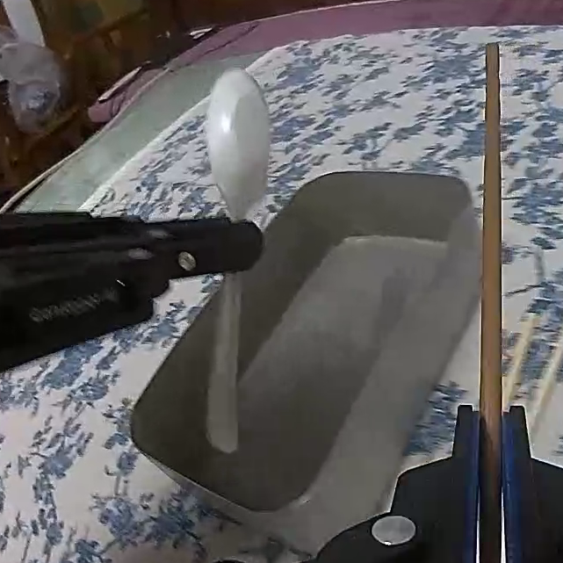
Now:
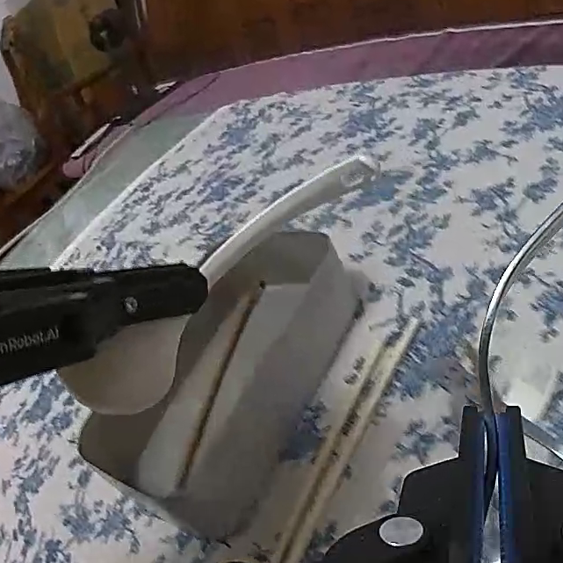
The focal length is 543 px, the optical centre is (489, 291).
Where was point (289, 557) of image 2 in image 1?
out of view
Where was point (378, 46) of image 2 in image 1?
[436, 1]
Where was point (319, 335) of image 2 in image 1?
[453, 300]
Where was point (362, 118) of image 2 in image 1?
[449, 63]
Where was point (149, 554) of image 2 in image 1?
out of view
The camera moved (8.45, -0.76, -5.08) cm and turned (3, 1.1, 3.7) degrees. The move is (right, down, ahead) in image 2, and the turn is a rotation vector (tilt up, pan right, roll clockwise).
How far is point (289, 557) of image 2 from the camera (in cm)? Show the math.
In image 1: out of view, so can't triangulate
Depth by eye ≈ 24.6 cm
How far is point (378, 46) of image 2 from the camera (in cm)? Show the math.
In image 1: (436, 1)
Lens distortion: too large to triangulate
Depth by eye ≈ 122.6 cm
